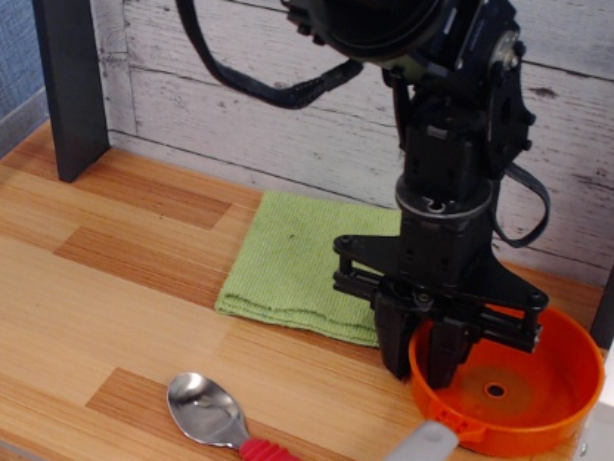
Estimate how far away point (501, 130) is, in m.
0.35
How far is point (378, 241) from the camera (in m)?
0.43
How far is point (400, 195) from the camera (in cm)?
38.3
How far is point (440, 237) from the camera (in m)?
0.39
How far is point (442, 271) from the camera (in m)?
0.40
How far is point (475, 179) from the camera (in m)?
0.37
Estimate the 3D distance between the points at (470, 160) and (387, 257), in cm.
7.9
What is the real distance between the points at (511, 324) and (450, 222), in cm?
6.8
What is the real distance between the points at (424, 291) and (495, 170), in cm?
6.9
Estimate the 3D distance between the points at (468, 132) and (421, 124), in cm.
1.9
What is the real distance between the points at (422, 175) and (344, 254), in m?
0.07
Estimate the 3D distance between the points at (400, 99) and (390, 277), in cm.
8.8
